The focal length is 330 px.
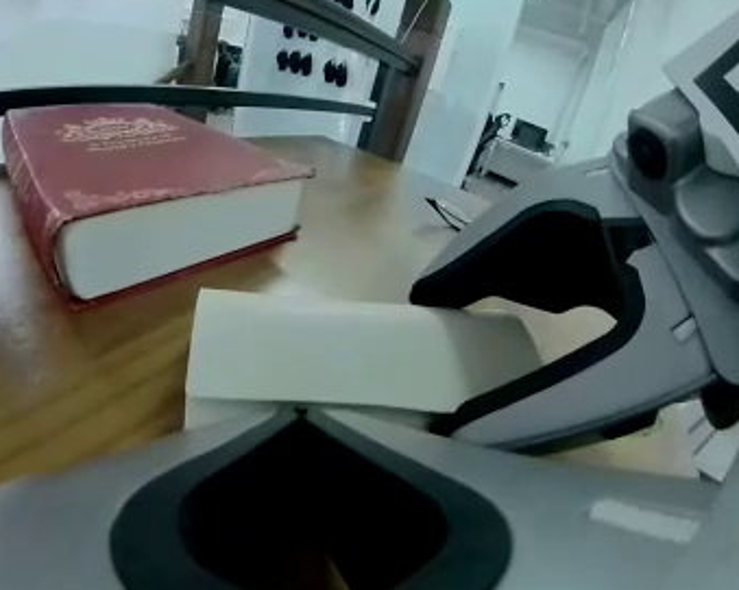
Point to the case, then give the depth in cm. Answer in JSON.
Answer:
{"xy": [345, 355], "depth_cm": 13.6}

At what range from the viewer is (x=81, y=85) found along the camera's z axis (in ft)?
0.84

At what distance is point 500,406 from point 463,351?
1.92 inches

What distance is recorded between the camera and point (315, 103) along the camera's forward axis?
0.70 m

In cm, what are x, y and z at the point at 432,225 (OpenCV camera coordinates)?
(7.2, -7.7, 36.7)

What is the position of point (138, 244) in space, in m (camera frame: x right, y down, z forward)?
(-0.111, -0.023, 0.132)

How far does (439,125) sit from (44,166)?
322.2cm

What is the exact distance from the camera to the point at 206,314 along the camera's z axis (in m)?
0.12

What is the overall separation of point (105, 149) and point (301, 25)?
558mm

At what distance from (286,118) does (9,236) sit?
3.36 metres

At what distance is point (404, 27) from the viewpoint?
1.01 meters

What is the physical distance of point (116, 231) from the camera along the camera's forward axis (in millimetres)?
117

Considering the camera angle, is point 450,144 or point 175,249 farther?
point 450,144

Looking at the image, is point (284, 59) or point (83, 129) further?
point (284, 59)

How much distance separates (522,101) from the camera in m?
3.93

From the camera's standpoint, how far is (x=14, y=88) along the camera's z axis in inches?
7.22

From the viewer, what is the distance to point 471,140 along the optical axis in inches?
110.88

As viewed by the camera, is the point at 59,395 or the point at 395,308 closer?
the point at 59,395
